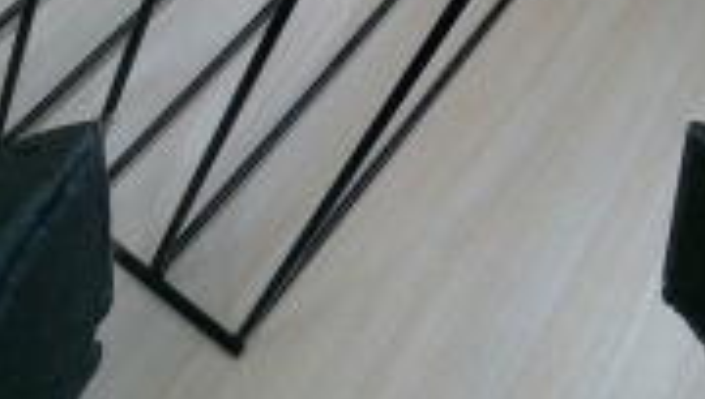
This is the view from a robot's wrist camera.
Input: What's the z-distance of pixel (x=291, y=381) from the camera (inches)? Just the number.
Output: 10.2
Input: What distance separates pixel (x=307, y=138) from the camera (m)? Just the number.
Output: 0.284
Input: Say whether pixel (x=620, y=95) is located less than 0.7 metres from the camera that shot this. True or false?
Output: True.
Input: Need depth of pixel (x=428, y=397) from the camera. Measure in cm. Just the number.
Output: 26.5
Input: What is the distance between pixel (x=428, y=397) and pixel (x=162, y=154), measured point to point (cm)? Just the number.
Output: 11.3
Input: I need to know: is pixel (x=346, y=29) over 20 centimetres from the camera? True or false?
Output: True.
